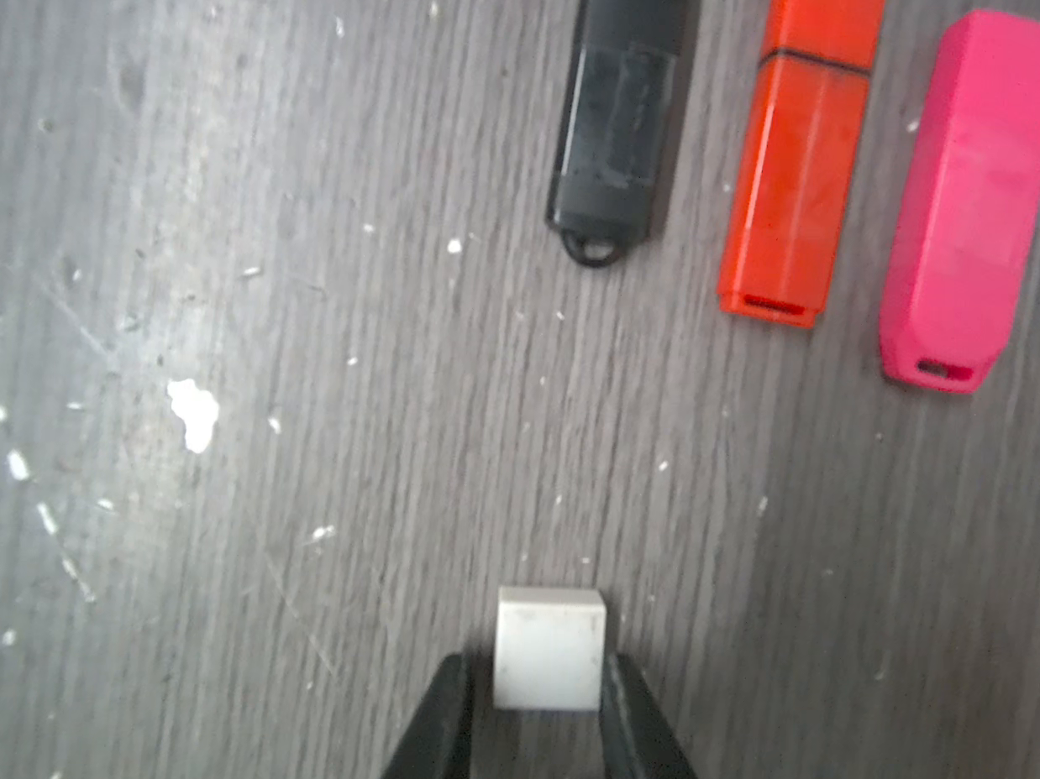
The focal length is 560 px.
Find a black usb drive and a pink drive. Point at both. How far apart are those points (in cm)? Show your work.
Black usb drive: pixel (631, 44), depth ~ 8.7 cm
Pink drive: pixel (978, 174), depth ~ 9.2 cm
Gap in the image plane ~ 6.0 cm
Depth gap = 9.2 - 8.7 = 0.5 cm
Distance = sqrt(gap in the image plane**2 + depth gap**2) = sqrt(6.0**2 + 0.5**2) = 6.0 cm
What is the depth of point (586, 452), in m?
0.097
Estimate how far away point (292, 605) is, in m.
0.094
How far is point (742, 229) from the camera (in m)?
0.091
